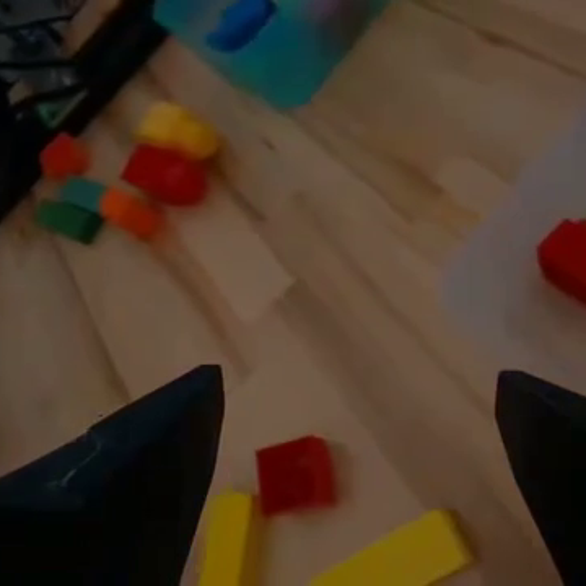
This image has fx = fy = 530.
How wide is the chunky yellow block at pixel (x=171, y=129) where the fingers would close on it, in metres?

0.029

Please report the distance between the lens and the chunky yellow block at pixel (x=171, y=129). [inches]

15.0

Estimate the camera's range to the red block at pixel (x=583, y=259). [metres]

0.212

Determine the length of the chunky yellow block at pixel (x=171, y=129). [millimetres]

61

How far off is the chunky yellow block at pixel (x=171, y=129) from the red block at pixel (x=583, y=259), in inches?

11.4

